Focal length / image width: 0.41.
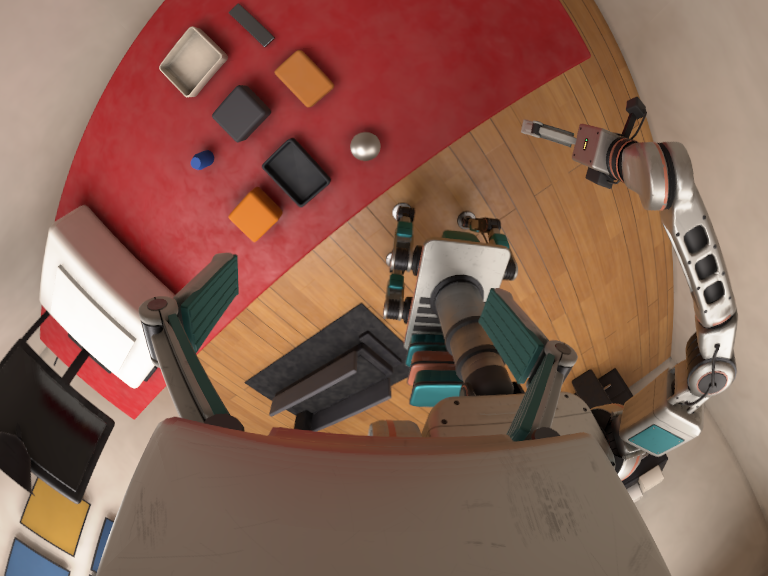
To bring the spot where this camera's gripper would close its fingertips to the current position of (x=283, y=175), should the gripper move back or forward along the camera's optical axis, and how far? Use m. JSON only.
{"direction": "forward", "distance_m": 0.446}

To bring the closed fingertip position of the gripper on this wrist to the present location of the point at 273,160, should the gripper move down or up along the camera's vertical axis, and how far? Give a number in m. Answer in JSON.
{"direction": "up", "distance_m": 0.273}

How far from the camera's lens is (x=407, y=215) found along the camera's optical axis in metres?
1.165

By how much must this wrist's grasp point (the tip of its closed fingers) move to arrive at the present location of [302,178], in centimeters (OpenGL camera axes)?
(-16.5, 23.6, -45.2)

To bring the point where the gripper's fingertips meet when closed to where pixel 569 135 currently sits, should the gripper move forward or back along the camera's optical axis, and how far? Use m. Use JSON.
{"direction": "forward", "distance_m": 0.198}

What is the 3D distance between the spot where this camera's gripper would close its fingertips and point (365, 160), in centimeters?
49.3

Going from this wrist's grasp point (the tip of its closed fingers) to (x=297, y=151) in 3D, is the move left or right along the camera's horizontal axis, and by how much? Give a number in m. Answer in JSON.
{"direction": "left", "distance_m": 0.171}

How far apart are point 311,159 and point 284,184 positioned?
0.084 metres

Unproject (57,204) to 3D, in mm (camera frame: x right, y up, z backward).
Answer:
(-1327, 339, -727)

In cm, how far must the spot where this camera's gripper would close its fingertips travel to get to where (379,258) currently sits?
144.1

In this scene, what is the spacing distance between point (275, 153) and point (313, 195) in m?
0.122

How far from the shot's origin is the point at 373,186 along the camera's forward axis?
0.648 m

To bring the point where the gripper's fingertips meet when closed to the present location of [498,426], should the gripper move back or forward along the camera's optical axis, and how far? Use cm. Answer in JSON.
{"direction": "forward", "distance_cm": 36.1}

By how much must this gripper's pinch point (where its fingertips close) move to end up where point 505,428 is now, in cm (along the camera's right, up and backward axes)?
(24.5, -27.1, -35.7)

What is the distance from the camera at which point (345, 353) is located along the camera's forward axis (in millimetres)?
1875

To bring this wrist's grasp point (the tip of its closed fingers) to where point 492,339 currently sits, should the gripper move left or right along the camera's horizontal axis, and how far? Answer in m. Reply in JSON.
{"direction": "right", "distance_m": 0.071}

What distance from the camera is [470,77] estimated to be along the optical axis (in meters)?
0.517

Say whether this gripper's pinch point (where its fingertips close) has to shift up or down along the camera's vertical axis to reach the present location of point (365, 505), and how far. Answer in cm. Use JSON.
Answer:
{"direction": "down", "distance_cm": 3.2}

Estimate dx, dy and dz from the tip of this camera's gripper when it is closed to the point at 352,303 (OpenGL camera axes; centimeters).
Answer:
(-16.9, -8.7, -158.7)

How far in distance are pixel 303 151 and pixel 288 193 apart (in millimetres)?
97
